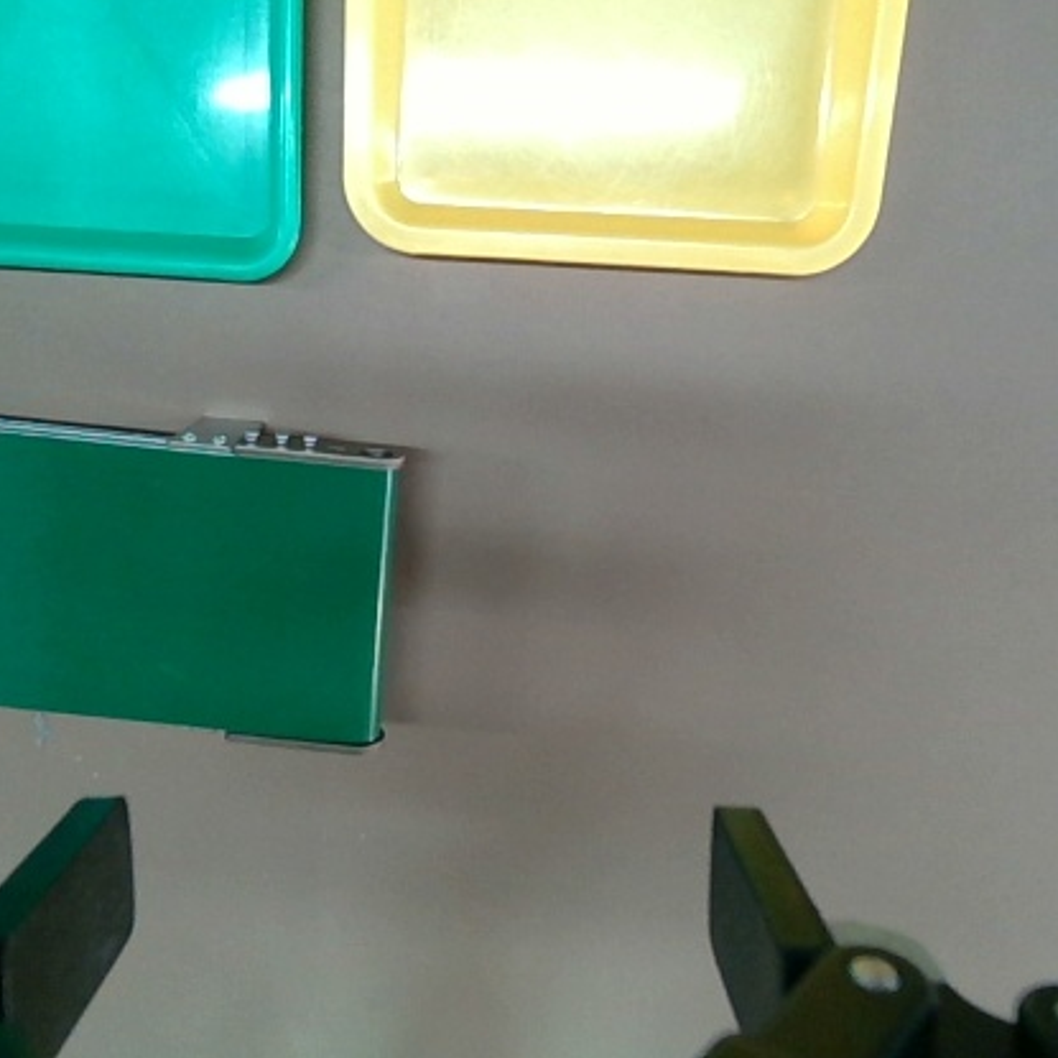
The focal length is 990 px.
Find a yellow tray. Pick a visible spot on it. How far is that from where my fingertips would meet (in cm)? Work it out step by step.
Where the fingertips would meet: at (430, 830), depth: about 16.4 cm
Yellow tray: at (623, 59), depth: about 49.3 cm
Forward = object depth - fingertip depth = 49.3 - 16.4 = 32.9 cm
Right of the fingertips: about 7.5 cm
Down from the fingertips: about -26.6 cm
Straight-line distance = sqrt(forward^2 + right^2 + down^2) = sqrt(32.9^2 + 7.5^2 + (-26.6)^2) = 43.0 cm
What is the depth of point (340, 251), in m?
0.52
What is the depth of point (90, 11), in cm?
49.7
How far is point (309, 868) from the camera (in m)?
0.61
